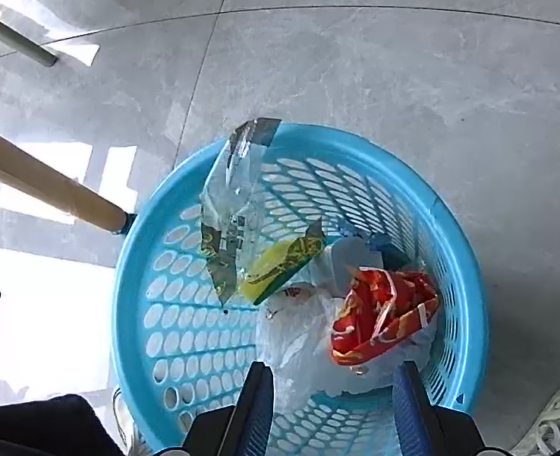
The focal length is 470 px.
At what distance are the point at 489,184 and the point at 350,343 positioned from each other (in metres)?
0.267

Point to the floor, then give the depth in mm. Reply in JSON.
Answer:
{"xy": [486, 10], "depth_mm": 534}

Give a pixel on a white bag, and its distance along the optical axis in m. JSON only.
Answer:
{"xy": [299, 340], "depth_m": 0.412}

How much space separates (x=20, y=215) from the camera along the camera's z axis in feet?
2.579

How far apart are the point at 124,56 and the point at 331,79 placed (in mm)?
395

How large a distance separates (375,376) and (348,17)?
1.556 ft

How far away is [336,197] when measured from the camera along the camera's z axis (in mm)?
401

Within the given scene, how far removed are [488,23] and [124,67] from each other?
58.3cm

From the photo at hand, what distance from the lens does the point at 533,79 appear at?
0.495 metres

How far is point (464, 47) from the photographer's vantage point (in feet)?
1.759

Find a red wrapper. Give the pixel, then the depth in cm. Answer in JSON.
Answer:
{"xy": [384, 310], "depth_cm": 36.4}

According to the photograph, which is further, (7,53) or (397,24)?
(7,53)

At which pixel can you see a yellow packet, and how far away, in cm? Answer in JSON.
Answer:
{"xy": [276, 264], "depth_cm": 43.2}

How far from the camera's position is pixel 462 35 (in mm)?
540

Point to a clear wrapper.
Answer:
[231, 185]

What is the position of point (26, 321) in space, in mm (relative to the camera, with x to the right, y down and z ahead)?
(-456, 155, 734)

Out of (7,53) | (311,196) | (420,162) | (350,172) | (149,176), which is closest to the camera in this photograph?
(350,172)

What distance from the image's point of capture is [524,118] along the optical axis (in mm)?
492

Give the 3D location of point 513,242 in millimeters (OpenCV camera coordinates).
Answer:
(257, 14, 473)

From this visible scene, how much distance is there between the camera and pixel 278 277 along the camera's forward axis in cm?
43.0

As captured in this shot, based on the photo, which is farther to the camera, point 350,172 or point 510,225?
point 510,225

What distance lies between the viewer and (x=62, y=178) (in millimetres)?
511
